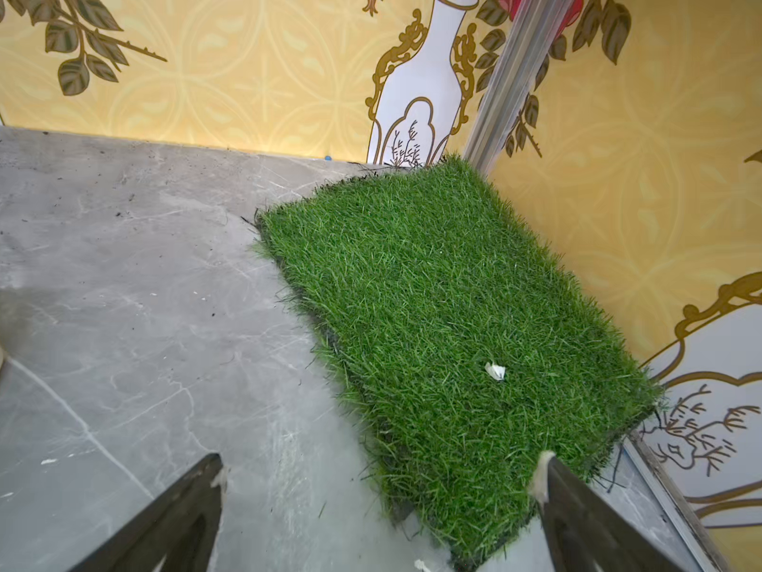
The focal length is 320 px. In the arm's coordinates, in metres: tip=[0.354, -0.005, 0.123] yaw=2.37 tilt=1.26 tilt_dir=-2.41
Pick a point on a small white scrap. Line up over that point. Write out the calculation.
Small white scrap: pixel (495, 370)
Spot straight below the gripper: (326, 546)
Error right in the picture ≈ 0.117 m
Error up in the picture ≈ 0.102 m
Picture right, in the arm's axes = (cos(yaw), sin(yaw)) = (cos(2.37), sin(2.37)) = (-0.717, 0.697)
Picture up, in the arm's axes = (-sin(yaw), cos(yaw)) = (-0.697, -0.717)
Move = error right · picture right + error up · picture up = 0.117 · (-0.717, 0.697) + 0.102 · (-0.697, -0.717) = (-0.155, 0.008) m
Goal = tip + move = (0.354, -0.005) + (-0.155, 0.008) = (0.199, 0.003) m
Distance to move = √((-0.155)² + 0.008²) = 0.155 m
Lined up before moving (within 0.02 m)? 0.155 ≥ 0.02, so no
